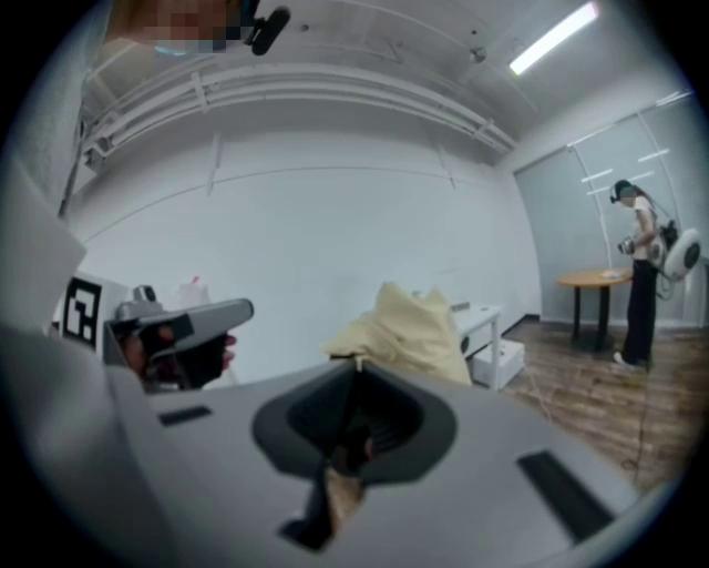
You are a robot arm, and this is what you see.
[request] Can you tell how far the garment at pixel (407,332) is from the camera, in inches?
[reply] 9in
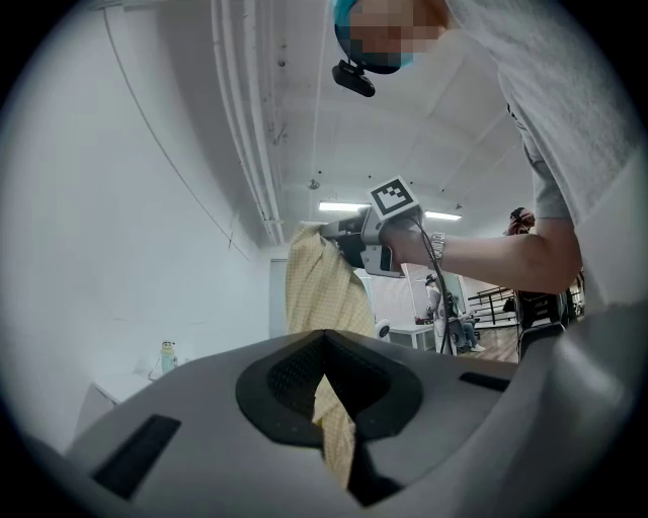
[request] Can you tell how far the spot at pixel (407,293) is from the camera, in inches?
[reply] 131in
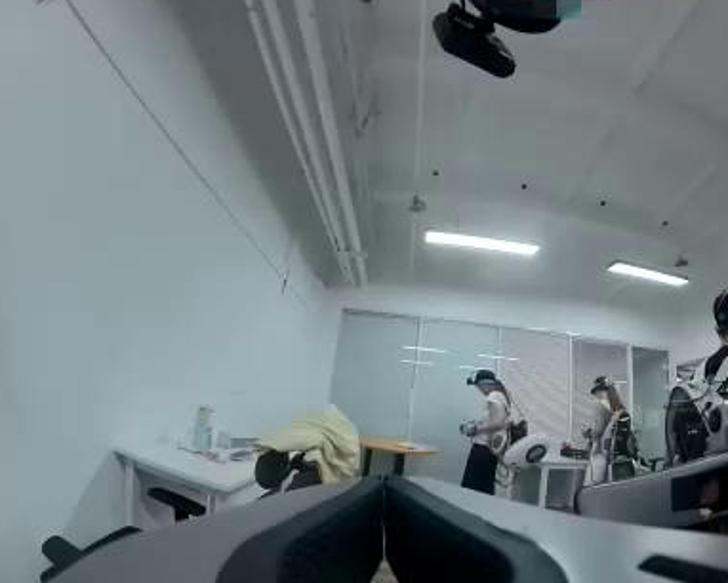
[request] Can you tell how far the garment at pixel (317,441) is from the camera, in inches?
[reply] 24in
